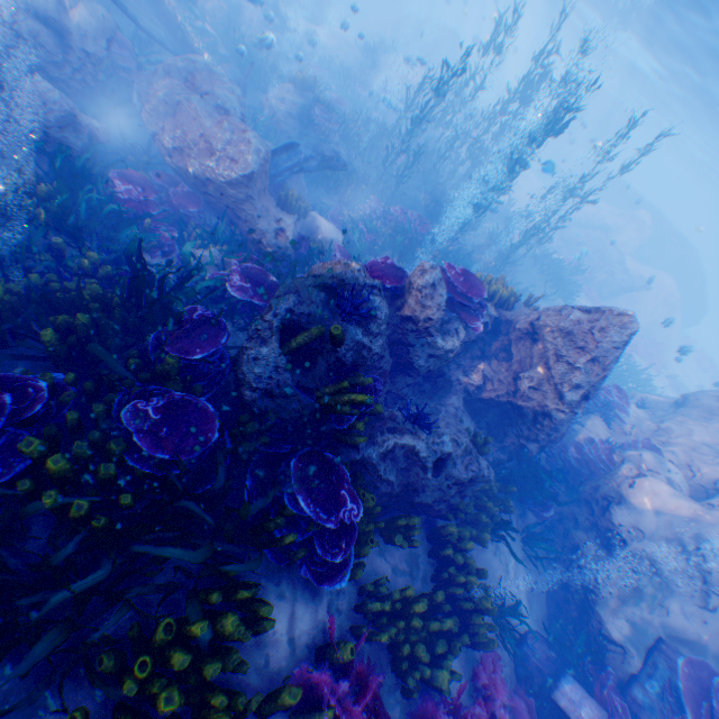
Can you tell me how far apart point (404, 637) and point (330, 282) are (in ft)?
16.6

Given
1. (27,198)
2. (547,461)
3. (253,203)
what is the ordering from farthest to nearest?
(547,461) > (253,203) > (27,198)

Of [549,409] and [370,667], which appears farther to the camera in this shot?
[549,409]

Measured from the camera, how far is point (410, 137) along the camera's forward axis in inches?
542

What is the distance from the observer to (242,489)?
4445 millimetres

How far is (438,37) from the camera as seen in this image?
114 feet

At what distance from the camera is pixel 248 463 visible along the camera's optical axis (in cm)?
469

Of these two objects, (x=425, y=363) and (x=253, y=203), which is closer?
(x=425, y=363)

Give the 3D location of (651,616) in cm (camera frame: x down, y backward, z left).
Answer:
(569, -796, -646)

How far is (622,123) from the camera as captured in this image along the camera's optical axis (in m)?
39.6

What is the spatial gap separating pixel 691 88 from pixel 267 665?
132 feet

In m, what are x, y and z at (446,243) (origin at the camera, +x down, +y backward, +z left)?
(-4.80, -14.84, -3.59)

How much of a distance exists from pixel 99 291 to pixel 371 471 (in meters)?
4.43

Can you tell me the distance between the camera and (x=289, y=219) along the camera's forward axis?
10109 mm

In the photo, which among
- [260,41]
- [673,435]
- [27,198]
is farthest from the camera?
[260,41]

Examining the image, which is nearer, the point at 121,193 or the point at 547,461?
the point at 121,193

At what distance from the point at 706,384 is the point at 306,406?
4086 cm

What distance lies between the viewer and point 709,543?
329 inches

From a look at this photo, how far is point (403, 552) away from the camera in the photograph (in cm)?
602

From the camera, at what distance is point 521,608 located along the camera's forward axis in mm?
8766

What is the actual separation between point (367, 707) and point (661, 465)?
10525 mm

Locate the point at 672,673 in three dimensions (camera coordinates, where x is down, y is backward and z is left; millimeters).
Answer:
(6326, -7242, -6303)

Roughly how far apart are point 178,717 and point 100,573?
4.20 feet
